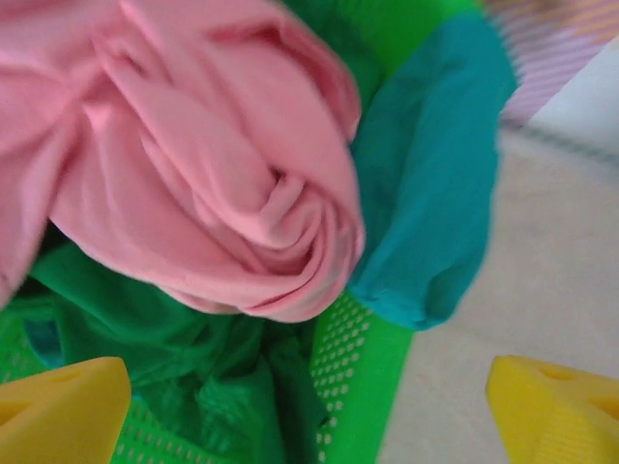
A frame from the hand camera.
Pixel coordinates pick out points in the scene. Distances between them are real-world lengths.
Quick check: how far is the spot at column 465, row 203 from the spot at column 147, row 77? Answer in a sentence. The distance from the spot at column 465, row 203 to the spot at column 147, row 77 is 14.9 cm.
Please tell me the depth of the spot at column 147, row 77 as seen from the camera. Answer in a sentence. In camera coordinates, the spot at column 147, row 77 has a depth of 16.5 cm.
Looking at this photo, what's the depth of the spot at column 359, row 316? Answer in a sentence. The estimated depth of the spot at column 359, row 316 from the camera is 18.0 cm.
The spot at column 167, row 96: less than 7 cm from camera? no
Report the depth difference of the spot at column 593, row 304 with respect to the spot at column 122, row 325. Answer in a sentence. The depth offset of the spot at column 593, row 304 relative to the spot at column 122, row 325 is 9.0 cm.
